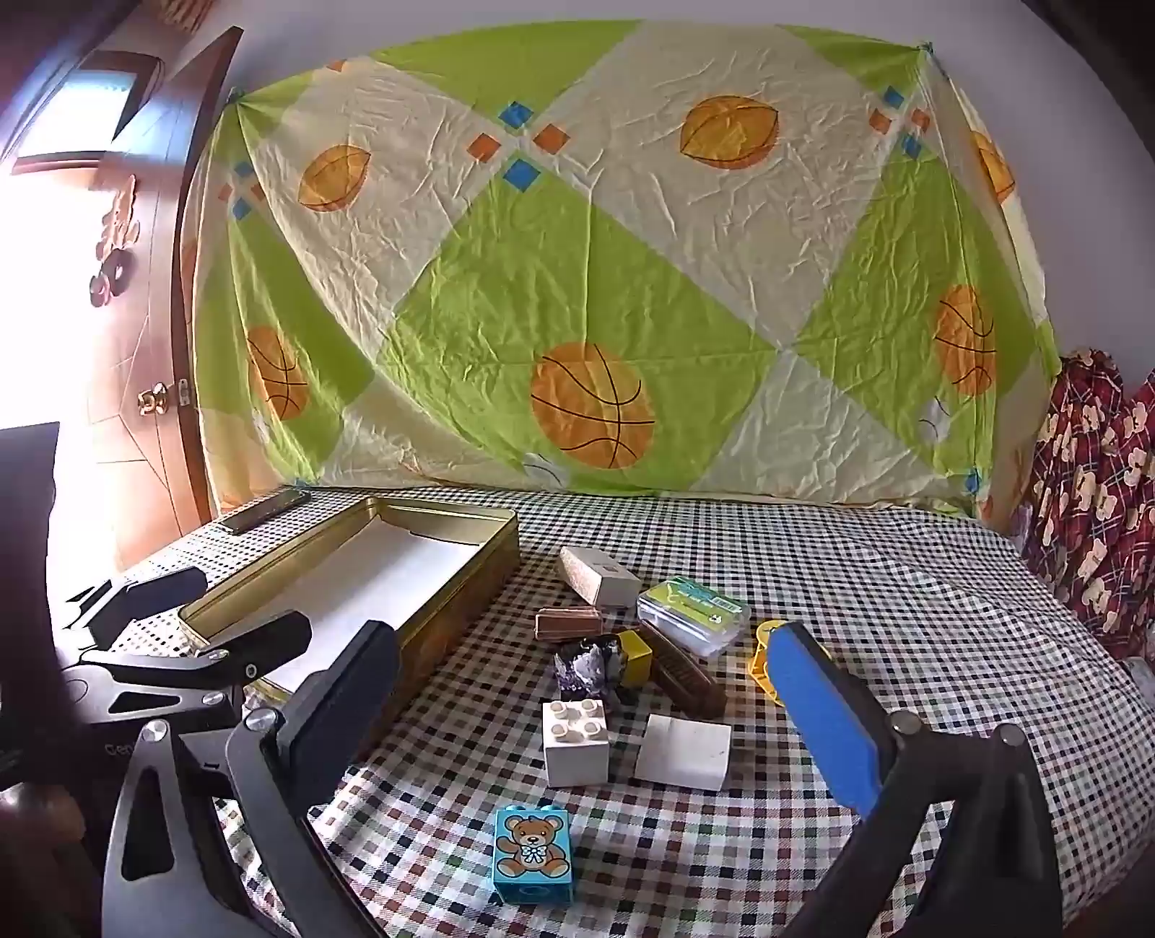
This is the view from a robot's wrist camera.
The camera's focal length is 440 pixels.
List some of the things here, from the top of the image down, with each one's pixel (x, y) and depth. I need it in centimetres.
1. basketball print sheet: [623, 257], 46.8 cm
2. white rectangular block: [600, 580], 33.5 cm
3. clear plastic box: [704, 620], 29.6 cm
4. gold metal tray: [430, 634], 27.8 cm
5. yellow block: [637, 654], 26.8 cm
6. yellow plastic toy: [756, 668], 26.8 cm
7. brown wooden brush: [688, 685], 24.9 cm
8. white toy brick: [577, 746], 18.4 cm
9. white rectangular block: [687, 754], 19.3 cm
10. blue teddy bear block: [532, 855], 13.3 cm

